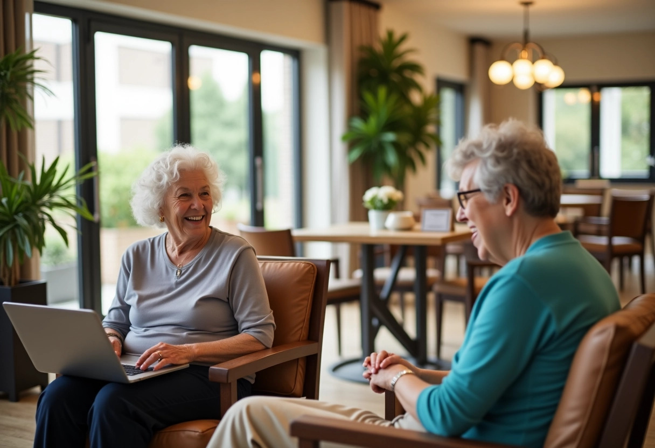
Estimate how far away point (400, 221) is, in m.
4.40
